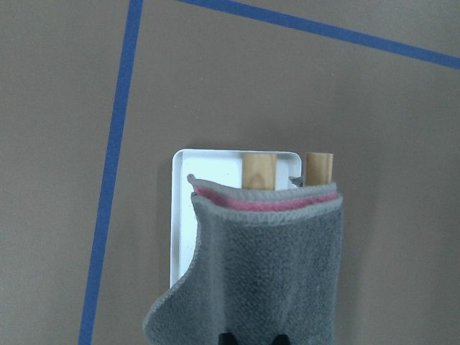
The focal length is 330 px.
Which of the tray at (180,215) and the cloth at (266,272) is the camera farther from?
tray
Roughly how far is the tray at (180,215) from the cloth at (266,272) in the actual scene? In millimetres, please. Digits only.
144
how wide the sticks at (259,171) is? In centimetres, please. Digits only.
1.4
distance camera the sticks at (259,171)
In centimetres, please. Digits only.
14.0
